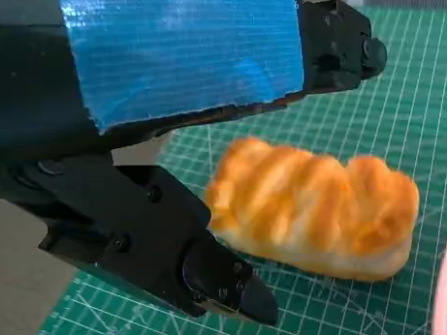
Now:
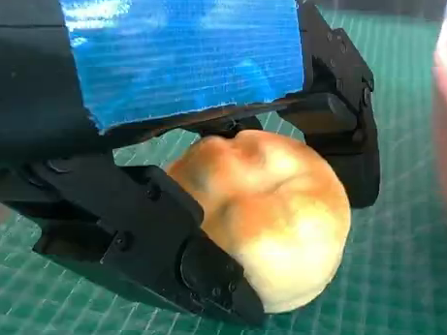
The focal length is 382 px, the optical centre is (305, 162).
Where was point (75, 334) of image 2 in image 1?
out of view
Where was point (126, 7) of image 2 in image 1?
moved
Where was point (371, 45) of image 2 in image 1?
[428, 68]
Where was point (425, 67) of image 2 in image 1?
out of view
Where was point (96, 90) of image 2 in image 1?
on the gripper
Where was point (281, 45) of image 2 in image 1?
moved
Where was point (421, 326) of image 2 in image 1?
out of view
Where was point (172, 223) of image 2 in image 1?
on the gripper
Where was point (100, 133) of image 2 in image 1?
on the gripper
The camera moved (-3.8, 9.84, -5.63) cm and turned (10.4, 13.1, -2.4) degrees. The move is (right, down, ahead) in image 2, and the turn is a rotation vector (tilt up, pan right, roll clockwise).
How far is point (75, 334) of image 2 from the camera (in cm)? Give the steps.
Same point in image 1: out of view, so can't triangulate
Depth ≈ 14.9 cm
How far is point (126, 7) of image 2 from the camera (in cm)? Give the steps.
Same point in image 1: it moved, so can't triangulate
Depth ≈ 5.8 cm
